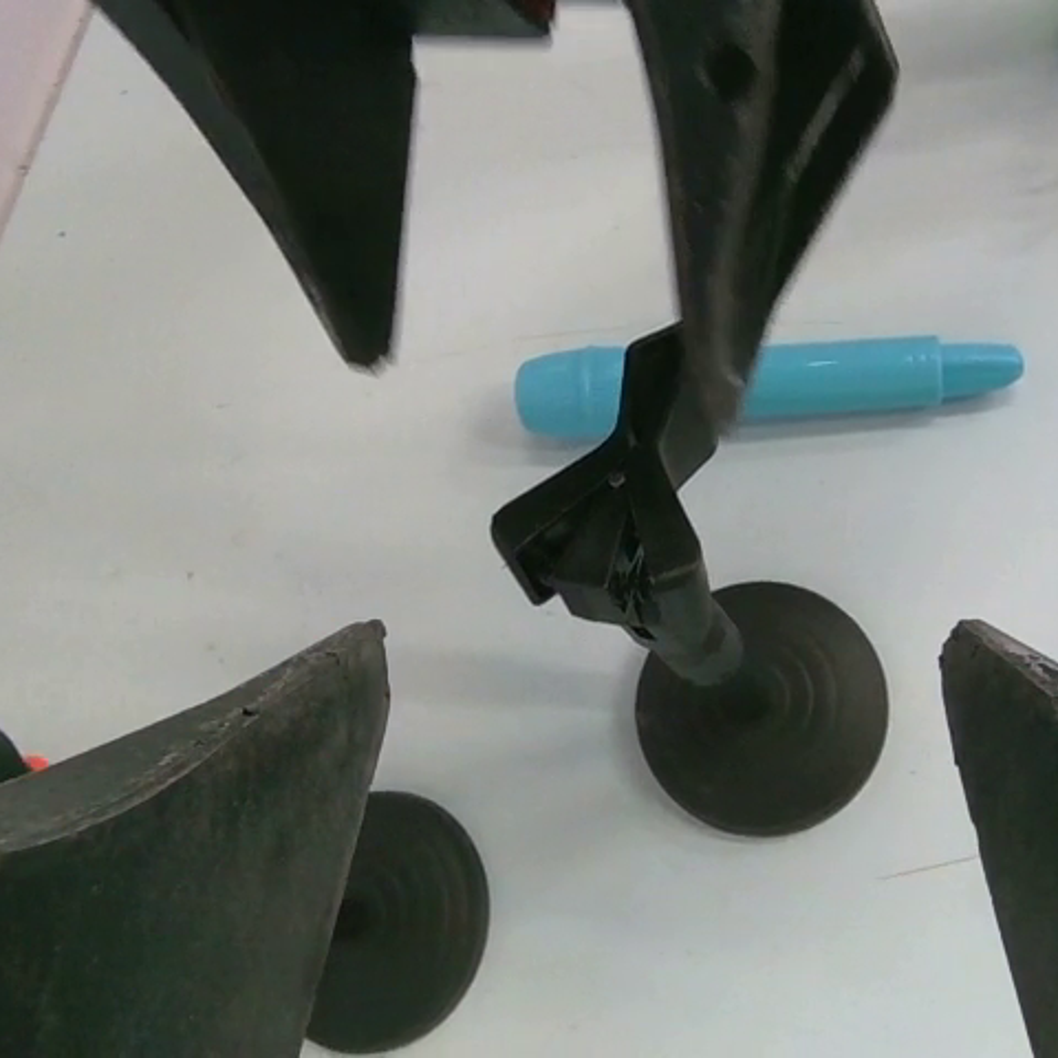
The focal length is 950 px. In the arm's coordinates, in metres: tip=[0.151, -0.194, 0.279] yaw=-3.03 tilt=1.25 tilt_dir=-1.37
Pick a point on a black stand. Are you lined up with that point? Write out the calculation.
Black stand: pixel (415, 898)
Spot straight below the gripper: (838, 801)
Offset right in the image ~ -0.186 m
Offset up in the image ~ -0.036 m
Image right, in the arm's axes = (cos(yaw), sin(yaw)) = (cos(-3.03), sin(-3.03)) = (-0.994, -0.111)
Image up, in the arm's axes = (-sin(yaw), cos(yaw)) = (0.111, -0.994)
Move = offset right * image right + offset up * image up = -0.186 * (-0.994, -0.111) + (-0.036) * (0.111, -0.994) = (0.181, 0.056) m
New position = tip + move = (0.151, -0.194) + (0.181, 0.056) = (0.332, -0.138) m
Distance to move = sqrt(0.181**2 + 0.056**2) = 0.189 m
Lined up (within 0.02 m)? 0.189 >= 0.02, so no
